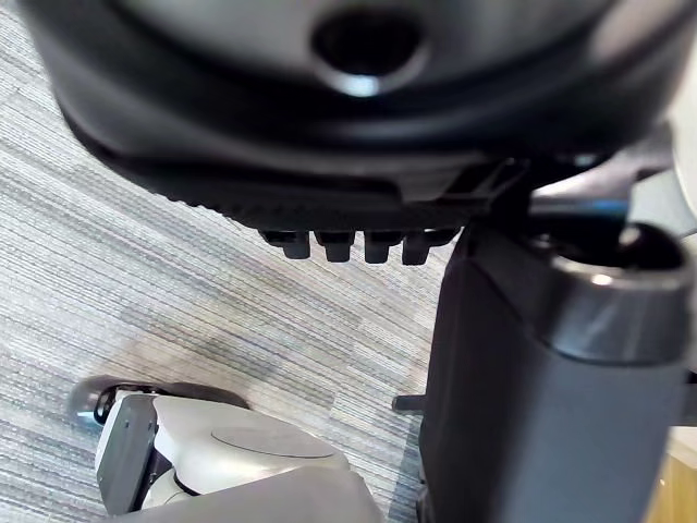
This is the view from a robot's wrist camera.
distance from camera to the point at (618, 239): 2 inches
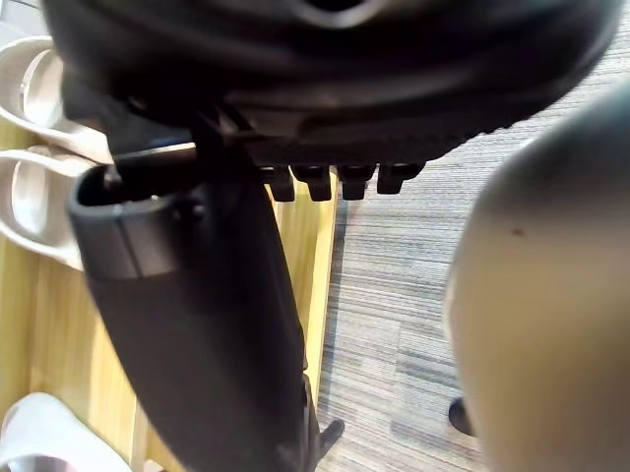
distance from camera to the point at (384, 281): 23 inches
